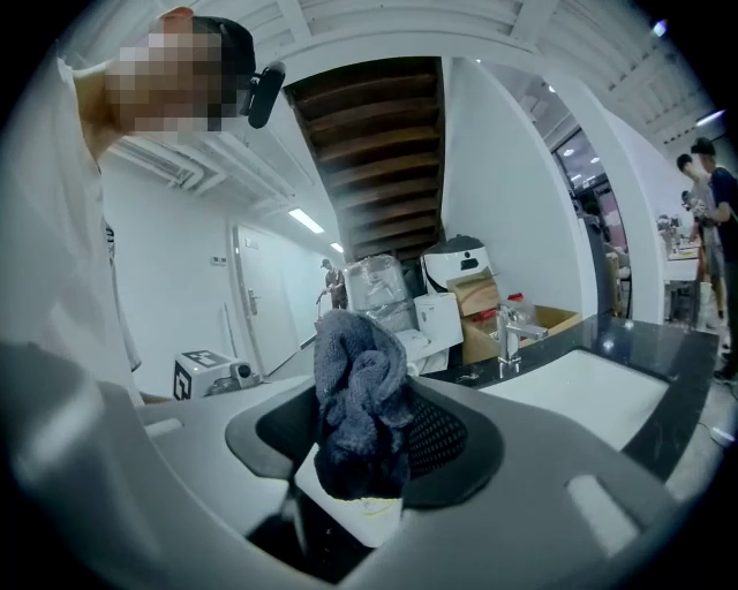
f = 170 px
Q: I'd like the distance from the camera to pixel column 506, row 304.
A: 1.2 feet.
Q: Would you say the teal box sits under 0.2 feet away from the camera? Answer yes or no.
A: Teal box not found.
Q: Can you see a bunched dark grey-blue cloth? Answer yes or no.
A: Yes.
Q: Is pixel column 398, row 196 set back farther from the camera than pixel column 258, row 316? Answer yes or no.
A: No.
